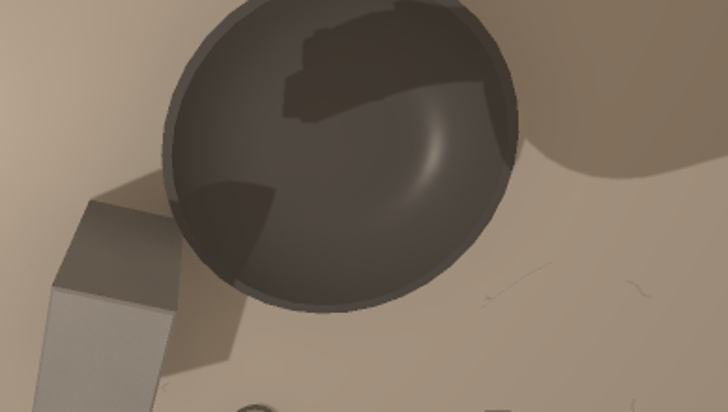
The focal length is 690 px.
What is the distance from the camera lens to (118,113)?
0.209 metres

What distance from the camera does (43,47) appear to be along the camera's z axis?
197 mm

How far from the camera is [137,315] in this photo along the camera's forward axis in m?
0.164

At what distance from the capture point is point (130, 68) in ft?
0.673

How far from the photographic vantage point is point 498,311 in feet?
0.865

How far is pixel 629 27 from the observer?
236mm

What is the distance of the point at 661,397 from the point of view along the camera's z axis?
0.292 metres

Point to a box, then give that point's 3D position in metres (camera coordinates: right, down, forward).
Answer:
(103,354), at (-0.067, 0.038, 0.166)

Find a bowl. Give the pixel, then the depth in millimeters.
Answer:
[339,139], 224 millimeters
